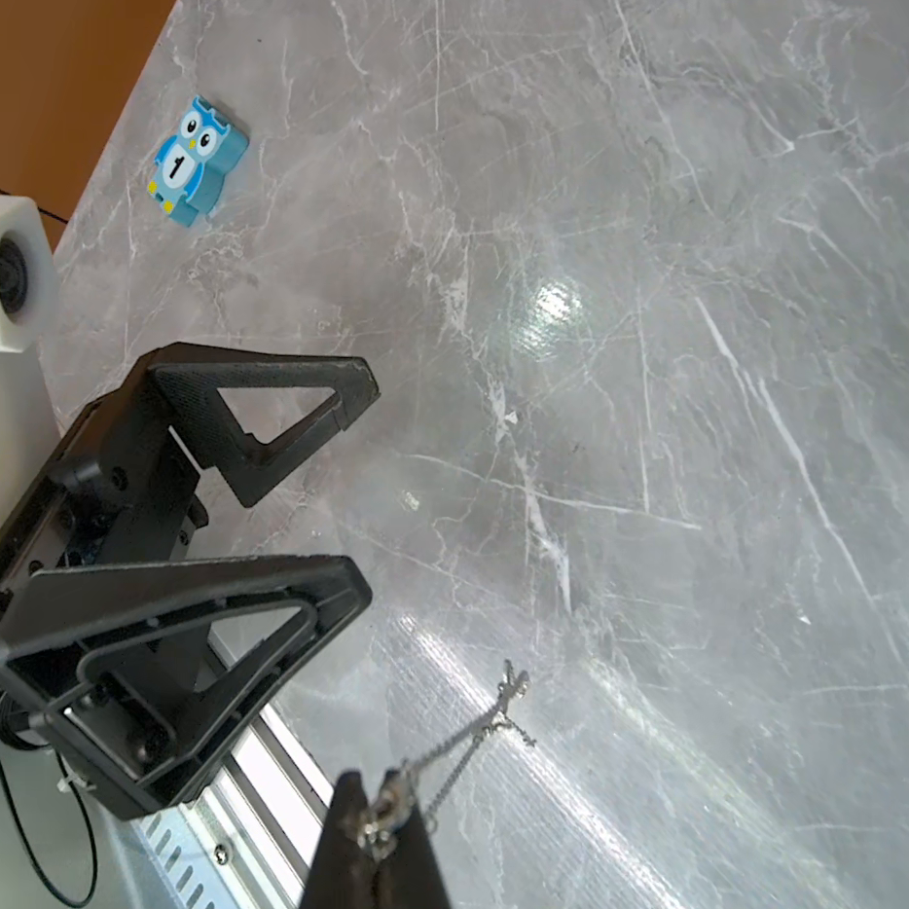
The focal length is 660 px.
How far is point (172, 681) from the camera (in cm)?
17.4
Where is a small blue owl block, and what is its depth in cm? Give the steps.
Pixel: (202, 148)
Edges: (163, 209), (228, 119)
Span in pixels = sqrt((228 - 163)**2 + (209 - 119)**2) = 111 px
Physical span ~ 7.0 cm
Distance = focal length * physical span / span in pixels = 660 * 7.0 / 111 = 41.6 cm
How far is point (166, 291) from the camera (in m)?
0.457
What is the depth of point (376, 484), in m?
0.350
